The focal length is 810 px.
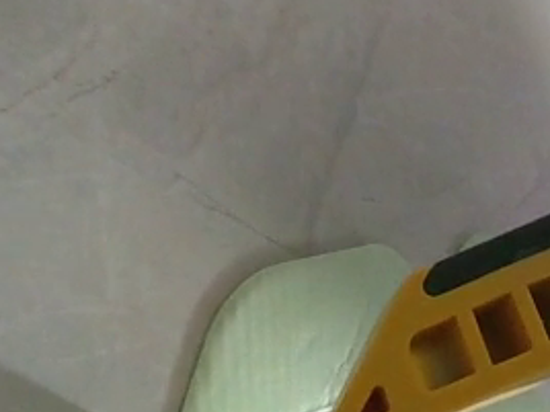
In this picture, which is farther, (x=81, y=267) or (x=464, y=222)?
(x=464, y=222)

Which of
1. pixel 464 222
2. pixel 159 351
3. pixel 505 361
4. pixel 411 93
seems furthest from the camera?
pixel 464 222

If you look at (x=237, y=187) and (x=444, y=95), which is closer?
(x=237, y=187)

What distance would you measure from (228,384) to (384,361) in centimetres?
4.3

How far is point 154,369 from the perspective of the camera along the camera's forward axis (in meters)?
0.163

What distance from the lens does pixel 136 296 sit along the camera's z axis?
158 mm

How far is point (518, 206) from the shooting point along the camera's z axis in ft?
0.845

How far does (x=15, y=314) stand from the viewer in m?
0.142

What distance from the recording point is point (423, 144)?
0.719 feet

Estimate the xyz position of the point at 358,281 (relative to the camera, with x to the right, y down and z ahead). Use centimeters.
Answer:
(2.1, 1.9, 20.3)

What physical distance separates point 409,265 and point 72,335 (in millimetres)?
99

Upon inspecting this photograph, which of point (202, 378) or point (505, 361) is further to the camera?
point (202, 378)

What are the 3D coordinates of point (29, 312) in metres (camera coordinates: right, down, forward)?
(-0.041, 0.018, 0.144)

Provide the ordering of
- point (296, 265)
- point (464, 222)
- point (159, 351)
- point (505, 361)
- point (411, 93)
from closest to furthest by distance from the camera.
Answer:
point (505, 361) < point (159, 351) < point (296, 265) < point (411, 93) < point (464, 222)

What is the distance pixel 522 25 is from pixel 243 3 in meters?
0.121

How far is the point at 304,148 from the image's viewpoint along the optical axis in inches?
7.37

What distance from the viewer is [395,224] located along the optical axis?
0.212m

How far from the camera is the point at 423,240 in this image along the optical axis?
0.728 feet

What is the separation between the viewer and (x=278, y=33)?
0.179m

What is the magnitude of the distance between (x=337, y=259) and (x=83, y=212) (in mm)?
70

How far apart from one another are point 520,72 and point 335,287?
0.352 ft

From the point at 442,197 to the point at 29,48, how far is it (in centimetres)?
12.6

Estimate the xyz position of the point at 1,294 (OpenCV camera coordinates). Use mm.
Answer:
(-44, 14, 140)
